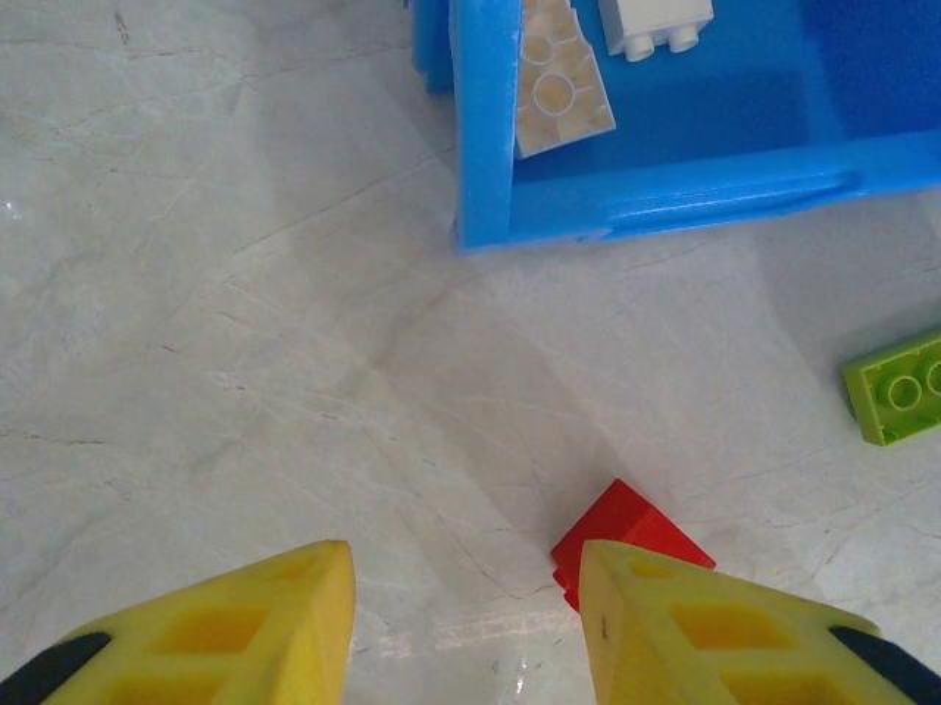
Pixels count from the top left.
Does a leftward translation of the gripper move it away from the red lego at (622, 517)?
yes
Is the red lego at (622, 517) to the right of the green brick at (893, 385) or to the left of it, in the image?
left
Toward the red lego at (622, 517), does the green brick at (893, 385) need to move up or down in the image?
down
